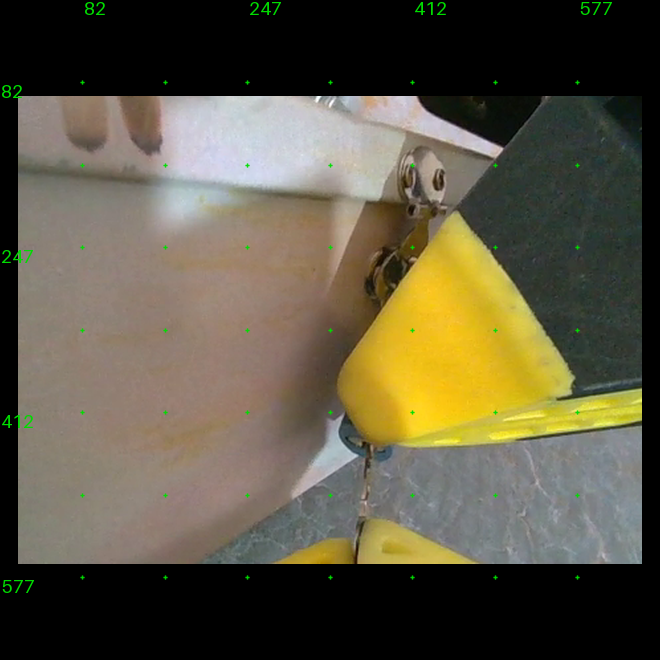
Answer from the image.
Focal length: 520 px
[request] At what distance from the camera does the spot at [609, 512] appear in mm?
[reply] about 393 mm
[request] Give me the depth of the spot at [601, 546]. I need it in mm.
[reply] about 355 mm
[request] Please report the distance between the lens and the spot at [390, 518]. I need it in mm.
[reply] about 260 mm
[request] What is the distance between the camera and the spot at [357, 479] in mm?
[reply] about 266 mm
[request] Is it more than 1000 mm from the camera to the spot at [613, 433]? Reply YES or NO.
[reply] NO
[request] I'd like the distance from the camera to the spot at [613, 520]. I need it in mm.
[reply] about 389 mm
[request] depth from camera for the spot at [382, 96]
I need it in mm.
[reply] about 774 mm
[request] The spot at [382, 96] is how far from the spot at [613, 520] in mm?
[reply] about 638 mm
